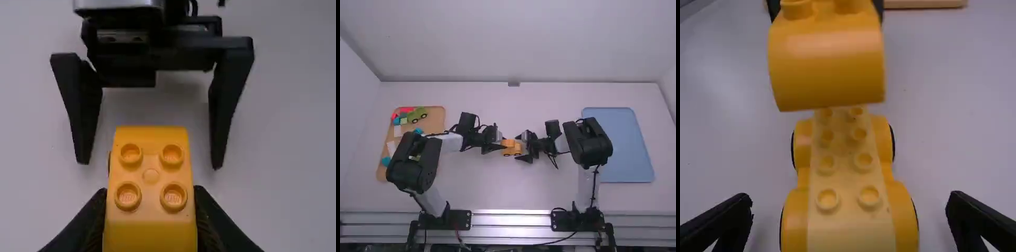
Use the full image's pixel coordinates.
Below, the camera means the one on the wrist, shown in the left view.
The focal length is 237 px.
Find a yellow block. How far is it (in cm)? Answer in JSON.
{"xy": [151, 233], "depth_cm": 7.7}
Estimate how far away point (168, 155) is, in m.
0.093
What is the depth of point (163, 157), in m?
0.089
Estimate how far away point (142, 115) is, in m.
0.227
